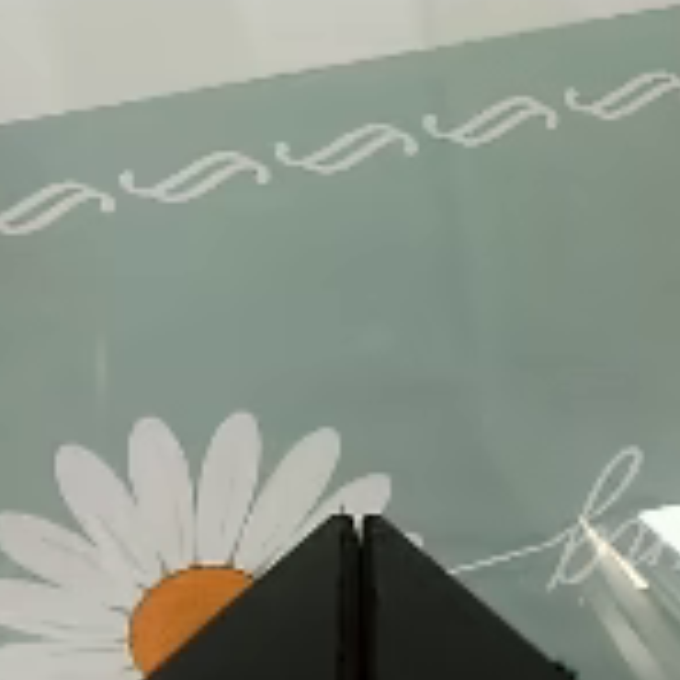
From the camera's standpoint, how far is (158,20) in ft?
0.806

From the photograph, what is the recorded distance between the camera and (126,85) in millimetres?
248

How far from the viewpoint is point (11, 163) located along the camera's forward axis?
0.813 ft

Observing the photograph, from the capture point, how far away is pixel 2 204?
25.0cm

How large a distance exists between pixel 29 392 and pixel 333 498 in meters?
0.080

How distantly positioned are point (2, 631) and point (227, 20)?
6.22 inches

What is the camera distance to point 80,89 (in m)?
0.247

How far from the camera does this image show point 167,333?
0.265 meters

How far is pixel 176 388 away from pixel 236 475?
0.091ft

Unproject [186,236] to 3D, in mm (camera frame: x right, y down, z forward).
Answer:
(-36, -24, 260)

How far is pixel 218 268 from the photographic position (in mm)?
264

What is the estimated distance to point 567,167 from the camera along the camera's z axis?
275mm

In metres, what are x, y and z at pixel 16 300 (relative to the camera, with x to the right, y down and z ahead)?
(-0.074, -0.009, 0.256)

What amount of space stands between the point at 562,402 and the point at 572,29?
0.095 m

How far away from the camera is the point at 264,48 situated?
0.252m

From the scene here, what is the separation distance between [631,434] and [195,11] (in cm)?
15.7

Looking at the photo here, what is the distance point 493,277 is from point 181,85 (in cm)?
8.9

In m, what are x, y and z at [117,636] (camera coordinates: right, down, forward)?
(-0.057, 0.076, 0.282)
